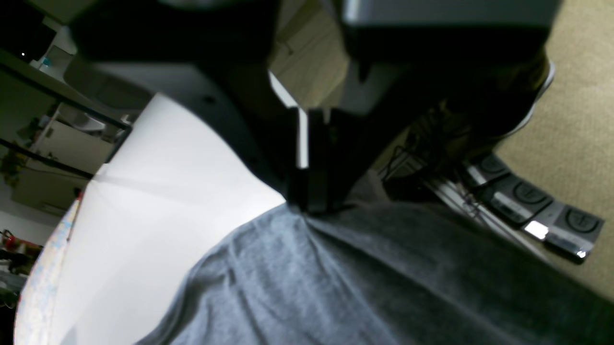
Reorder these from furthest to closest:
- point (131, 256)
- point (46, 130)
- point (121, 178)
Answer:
point (46, 130)
point (121, 178)
point (131, 256)

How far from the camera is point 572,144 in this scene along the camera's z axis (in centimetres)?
71.8

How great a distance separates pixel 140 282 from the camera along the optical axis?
0.387m

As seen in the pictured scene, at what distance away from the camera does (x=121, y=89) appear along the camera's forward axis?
2103mm

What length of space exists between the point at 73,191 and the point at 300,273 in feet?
14.243

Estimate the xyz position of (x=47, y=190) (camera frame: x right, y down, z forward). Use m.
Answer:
(-3.192, 0.219, 3.200)

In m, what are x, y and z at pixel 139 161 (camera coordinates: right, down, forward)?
(-0.412, -0.028, 0.649)

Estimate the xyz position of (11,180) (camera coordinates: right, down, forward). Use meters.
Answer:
(-3.445, 0.095, 2.952)

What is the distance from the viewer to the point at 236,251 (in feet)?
0.810

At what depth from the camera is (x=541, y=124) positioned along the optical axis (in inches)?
31.01

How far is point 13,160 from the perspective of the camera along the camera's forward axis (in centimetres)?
291.7

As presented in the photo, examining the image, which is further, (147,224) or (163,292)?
(147,224)

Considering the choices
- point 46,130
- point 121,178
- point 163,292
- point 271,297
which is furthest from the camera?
point 46,130

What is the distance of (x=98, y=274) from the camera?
51.5 centimetres

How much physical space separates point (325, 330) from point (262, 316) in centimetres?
5.8

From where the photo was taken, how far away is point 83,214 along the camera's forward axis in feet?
2.638

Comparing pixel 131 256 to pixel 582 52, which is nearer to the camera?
pixel 131 256

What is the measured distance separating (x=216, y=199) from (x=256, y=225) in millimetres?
123

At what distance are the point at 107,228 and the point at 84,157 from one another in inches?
153.01

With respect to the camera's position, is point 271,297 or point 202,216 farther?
point 202,216

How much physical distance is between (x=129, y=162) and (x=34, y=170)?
363.5cm

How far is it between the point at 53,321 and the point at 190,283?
65.3cm

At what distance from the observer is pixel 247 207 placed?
297 millimetres
